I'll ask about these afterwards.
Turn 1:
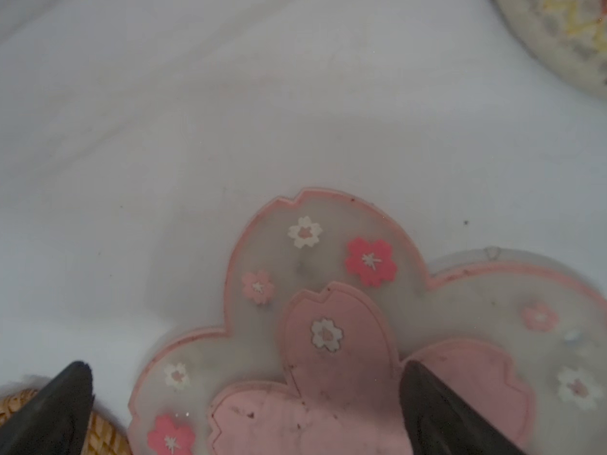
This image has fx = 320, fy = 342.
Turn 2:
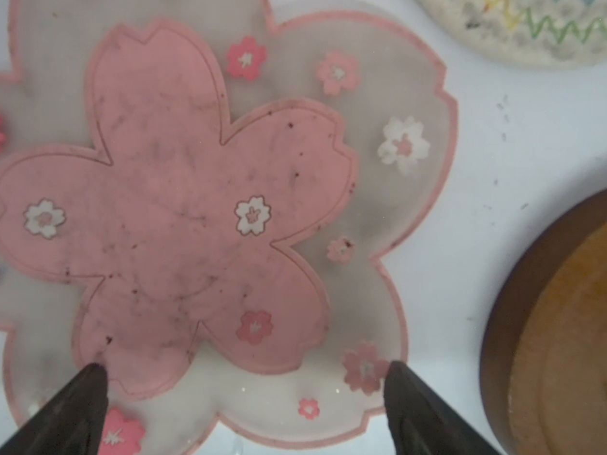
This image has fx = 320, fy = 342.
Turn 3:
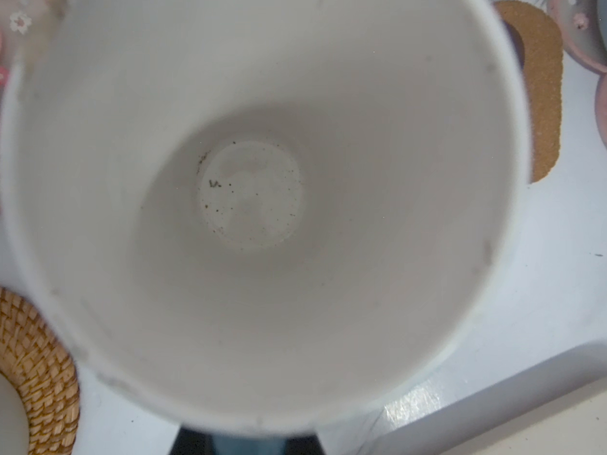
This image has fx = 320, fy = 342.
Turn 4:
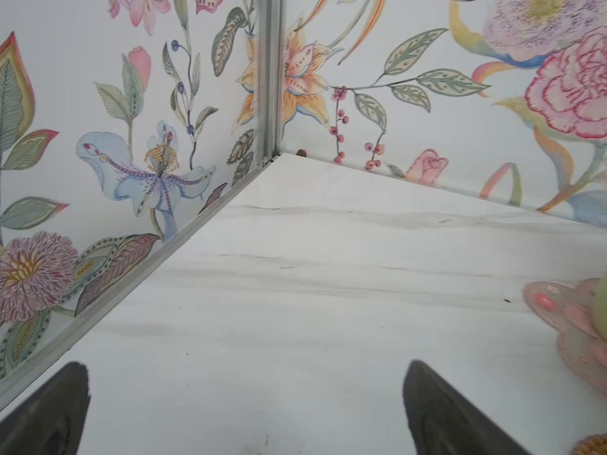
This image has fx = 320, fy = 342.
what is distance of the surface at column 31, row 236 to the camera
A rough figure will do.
0.27 meters.
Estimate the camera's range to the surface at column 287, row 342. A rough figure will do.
0.29 meters.
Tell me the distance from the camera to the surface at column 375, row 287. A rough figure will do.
0.36 meters.
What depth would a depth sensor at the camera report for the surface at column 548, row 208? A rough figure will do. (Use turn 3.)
0.19 meters.
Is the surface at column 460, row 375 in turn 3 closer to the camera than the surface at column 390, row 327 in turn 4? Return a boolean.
True
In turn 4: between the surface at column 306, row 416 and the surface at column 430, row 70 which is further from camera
The surface at column 430, row 70.
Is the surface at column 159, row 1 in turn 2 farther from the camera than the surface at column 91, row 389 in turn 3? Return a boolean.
False
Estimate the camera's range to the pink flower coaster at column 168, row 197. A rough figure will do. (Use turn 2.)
0.09 meters.
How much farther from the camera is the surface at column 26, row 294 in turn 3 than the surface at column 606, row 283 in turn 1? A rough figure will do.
0.02 meters.
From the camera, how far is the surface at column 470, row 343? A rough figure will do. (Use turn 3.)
0.18 meters.
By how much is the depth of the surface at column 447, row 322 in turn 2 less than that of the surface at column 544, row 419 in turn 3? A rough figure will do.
0.06 meters.
